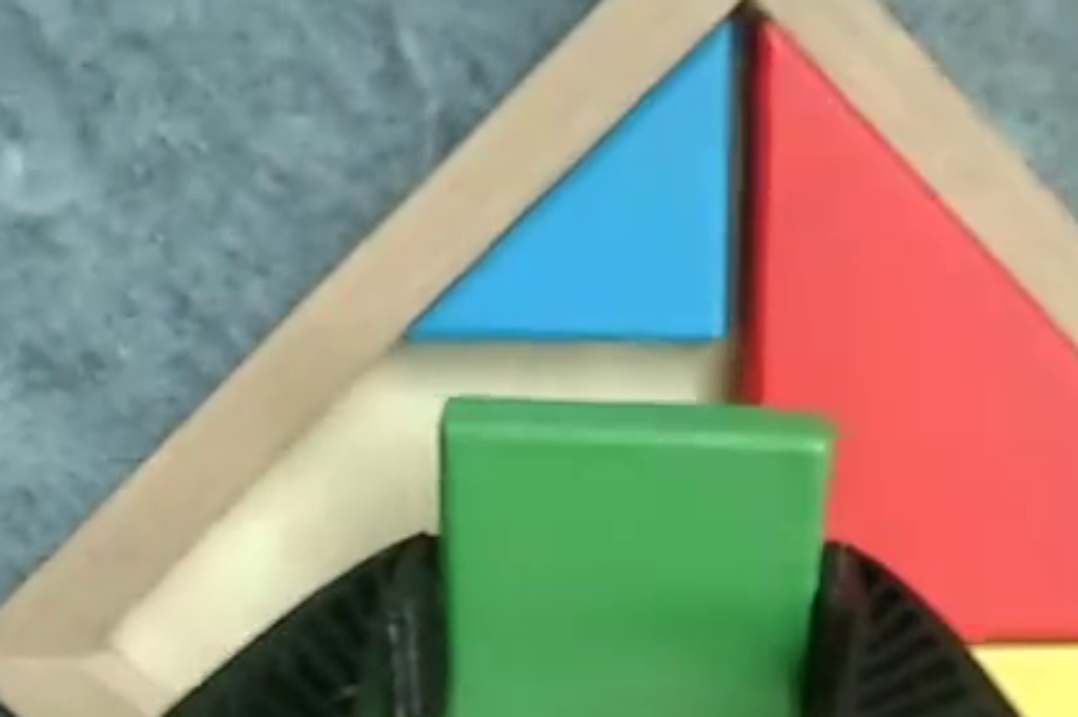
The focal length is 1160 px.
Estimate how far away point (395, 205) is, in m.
0.132
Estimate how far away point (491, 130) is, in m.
0.122
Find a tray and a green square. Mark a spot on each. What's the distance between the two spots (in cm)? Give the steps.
Tray: at (364, 292), depth ≈ 12.4 cm
Green square: at (630, 568), depth ≈ 10.8 cm
Gap in the image plane ≈ 3.8 cm
Depth gap = 12.4 − 10.8 = 1.6 cm
Distance = √(gap in the image plane² + depth gap²) = √(3.8² + 1.6²) = 4.1 cm
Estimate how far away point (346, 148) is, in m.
0.131
